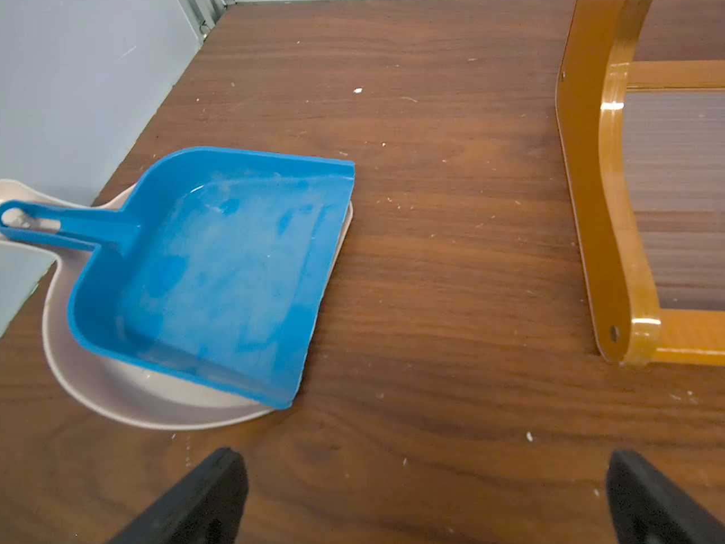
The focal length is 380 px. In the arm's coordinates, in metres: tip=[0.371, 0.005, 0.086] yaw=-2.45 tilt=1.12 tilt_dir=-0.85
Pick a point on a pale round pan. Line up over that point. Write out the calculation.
Pale round pan: pixel (143, 401)
Going straight down, the gripper lands at: (432, 487)
Offset right in the image ≈ -0.129 m
Offset up in the image ≈ 0.032 m
Image right, in the arm's axes = (cos(yaw), sin(yaw)) = (cos(-2.45), sin(-2.45)) = (-0.770, -0.638)
Image up, in the arm's axes = (-sin(yaw), cos(yaw)) = (0.638, -0.770)
Move = offset right * image right + offset up * image up = -0.129 * (-0.770, -0.638) + 0.032 * (0.638, -0.770) = (0.120, 0.058) m
Goal = tip + move = (0.371, 0.005) + (0.120, 0.058) = (0.491, 0.063) m
Distance to move = sqrt(0.120^2 + 0.058^2) = 0.133 m
Lined up before moving (within 0.02 m)? 0.133 >= 0.02, so no
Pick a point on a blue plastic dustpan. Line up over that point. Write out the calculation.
Blue plastic dustpan: pixel (212, 272)
Going straight down, the gripper lands at: (432, 487)
Offset right in the image ≈ -0.118 m
Offset up in the image ≈ 0.095 m
Image right, in the arm's axes = (cos(yaw), sin(yaw)) = (cos(-2.45), sin(-2.45)) = (-0.770, -0.638)
Image up, in the arm's axes = (-sin(yaw), cos(yaw)) = (0.638, -0.770)
Move = offset right * image right + offset up * image up = -0.118 * (-0.770, -0.638) + 0.095 * (0.638, -0.770) = (0.151, 0.002) m
Goal = tip + move = (0.371, 0.005) + (0.151, 0.002) = (0.522, 0.007) m
Distance to move = sqrt(0.151^2 + 0.002^2) = 0.151 m
Lined up before moving (within 0.02 m)? 0.151 >= 0.02, so no
